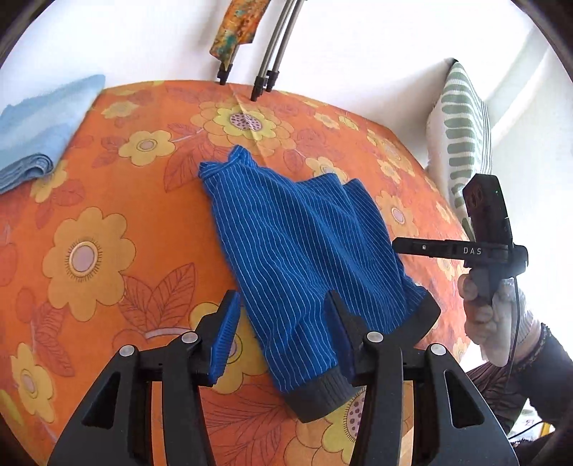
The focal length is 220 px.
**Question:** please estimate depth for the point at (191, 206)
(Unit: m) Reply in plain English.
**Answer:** I'd say 0.197 m.

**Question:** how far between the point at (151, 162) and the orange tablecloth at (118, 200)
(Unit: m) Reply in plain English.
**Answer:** Around 0.062 m, point to point.

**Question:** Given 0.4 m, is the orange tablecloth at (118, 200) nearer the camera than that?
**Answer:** Yes

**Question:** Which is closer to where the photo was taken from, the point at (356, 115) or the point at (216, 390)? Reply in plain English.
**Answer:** The point at (216, 390) is nearer.

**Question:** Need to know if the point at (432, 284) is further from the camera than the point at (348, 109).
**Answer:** No

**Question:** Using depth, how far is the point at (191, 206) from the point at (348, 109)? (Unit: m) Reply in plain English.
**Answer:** Just about 0.576 m.

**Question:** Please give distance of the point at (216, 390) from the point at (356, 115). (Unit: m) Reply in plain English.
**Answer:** Somewhere around 0.706 m.

